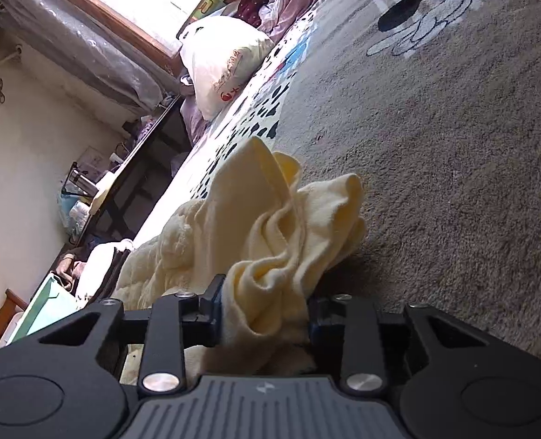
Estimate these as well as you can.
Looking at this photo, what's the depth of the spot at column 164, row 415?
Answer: Approximately 4.8 centimeters.
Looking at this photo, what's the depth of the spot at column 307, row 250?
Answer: Approximately 12.6 centimeters.
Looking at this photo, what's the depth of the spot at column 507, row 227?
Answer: Approximately 9.7 centimeters.
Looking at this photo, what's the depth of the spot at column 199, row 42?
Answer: Approximately 118.1 centimeters.
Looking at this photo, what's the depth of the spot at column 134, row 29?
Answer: Approximately 172.5 centimeters.
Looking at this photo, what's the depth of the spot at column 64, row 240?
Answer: Approximately 178.8 centimeters.
